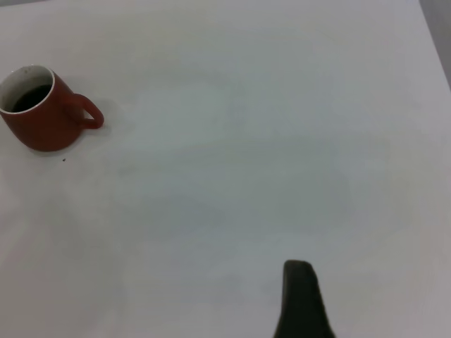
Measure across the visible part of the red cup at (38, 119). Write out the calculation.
True size ≈ 9.6 cm
Endpoints: (22, 141), (66, 85)
Apparent size = √((66 − 22)² + (141 − 85)²) = 71 px
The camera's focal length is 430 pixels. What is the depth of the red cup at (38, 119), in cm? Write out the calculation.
Distance from the camera = focal length × true size ÷ apparent size = 430 × 9.6 ÷ 71 = 58.1 cm
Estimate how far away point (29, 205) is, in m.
0.563
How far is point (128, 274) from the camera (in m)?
0.502
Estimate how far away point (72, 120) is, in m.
0.592
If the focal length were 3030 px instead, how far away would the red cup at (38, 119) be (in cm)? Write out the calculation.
Distance from the camera = focal length × true size ÷ apparent size = 3030 × 9.6 ÷ 71 = 409.7 cm
